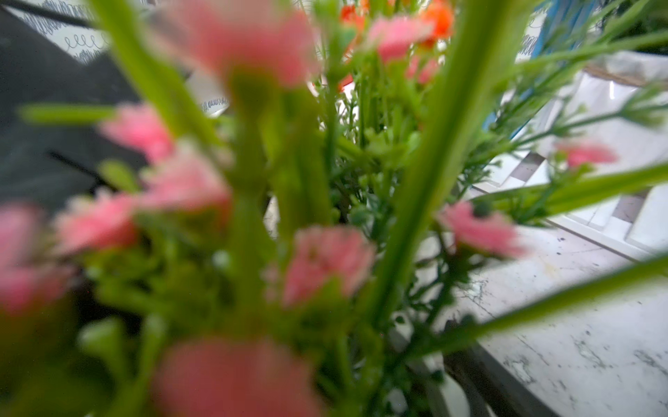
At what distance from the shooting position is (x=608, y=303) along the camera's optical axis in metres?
0.142

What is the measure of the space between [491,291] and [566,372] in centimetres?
4.7

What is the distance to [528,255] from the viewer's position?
16.6 cm

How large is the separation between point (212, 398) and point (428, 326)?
0.178 ft

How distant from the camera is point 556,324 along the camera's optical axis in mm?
140

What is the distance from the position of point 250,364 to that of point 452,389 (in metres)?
0.061

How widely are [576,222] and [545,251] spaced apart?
27mm

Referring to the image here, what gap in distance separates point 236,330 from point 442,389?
6.4 centimetres

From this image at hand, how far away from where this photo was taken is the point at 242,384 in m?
0.032

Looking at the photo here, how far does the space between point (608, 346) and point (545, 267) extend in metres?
0.047

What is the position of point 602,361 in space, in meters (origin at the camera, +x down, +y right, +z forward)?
(0.079, 0.146, 0.126)

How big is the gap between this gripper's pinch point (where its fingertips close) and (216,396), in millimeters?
73

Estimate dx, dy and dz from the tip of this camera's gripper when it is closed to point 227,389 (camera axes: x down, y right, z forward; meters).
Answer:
(-0.028, -0.014, -0.064)

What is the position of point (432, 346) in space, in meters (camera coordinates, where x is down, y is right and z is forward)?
(0.035, 0.027, 0.062)

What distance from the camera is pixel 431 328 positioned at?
6.6 centimetres

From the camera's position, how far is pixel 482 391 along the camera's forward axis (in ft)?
0.222

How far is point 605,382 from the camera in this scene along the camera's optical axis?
120mm

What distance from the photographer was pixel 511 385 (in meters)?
0.066

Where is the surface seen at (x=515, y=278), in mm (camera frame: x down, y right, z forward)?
(48, 128, 161)

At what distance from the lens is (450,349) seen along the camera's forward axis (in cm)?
6.4
